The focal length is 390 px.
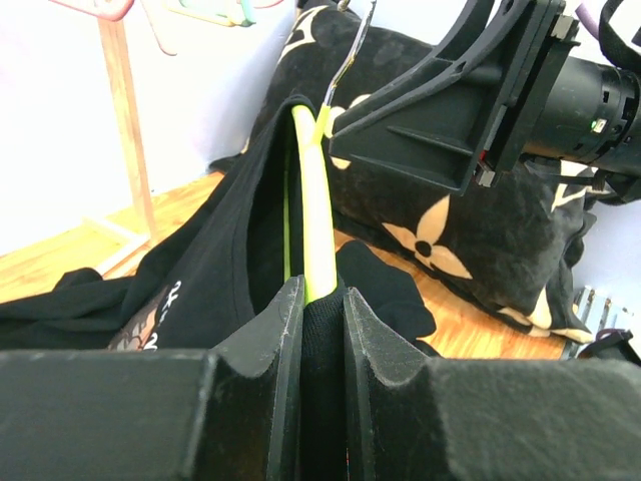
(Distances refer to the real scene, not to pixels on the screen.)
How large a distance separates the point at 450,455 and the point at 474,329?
64.2 cm

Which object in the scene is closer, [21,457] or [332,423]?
[21,457]

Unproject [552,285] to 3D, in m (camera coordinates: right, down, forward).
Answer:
(0.346, 0.063, 0.594)

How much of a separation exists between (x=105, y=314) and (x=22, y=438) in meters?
0.472

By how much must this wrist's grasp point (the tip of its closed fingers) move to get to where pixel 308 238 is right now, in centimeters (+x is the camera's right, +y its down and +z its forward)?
(-0.6, -2.0, 0.1)

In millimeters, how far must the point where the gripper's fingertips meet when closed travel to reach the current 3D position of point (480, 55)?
137

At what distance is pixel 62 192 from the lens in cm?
61.3

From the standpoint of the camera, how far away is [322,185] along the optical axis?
0.555ft

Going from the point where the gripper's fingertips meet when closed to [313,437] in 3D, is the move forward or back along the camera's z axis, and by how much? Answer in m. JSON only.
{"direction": "back", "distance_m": 0.037}

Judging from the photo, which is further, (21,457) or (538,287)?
(538,287)

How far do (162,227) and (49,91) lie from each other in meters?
0.245

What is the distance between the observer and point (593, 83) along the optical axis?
0.206 meters

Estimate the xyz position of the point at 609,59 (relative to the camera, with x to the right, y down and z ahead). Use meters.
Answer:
(0.162, -0.105, 0.221)

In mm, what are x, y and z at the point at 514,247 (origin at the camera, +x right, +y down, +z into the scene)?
(262, 4, 542)

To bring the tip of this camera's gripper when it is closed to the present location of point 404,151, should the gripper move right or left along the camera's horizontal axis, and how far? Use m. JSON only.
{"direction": "right", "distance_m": 0.045}

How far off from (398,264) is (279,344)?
63.3 cm

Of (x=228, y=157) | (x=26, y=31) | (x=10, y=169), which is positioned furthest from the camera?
(x=228, y=157)

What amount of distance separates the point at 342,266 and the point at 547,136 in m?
0.231

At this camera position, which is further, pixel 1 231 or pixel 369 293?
pixel 1 231

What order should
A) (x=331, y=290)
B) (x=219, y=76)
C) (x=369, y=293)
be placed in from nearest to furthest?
(x=331, y=290)
(x=369, y=293)
(x=219, y=76)

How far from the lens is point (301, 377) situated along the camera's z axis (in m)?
0.117

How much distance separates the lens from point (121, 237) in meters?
0.598

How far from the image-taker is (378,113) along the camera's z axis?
21.2 centimetres

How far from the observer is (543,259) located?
1.805 feet

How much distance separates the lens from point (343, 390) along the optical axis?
11.7 cm

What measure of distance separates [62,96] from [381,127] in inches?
21.08

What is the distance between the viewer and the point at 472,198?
54.1cm
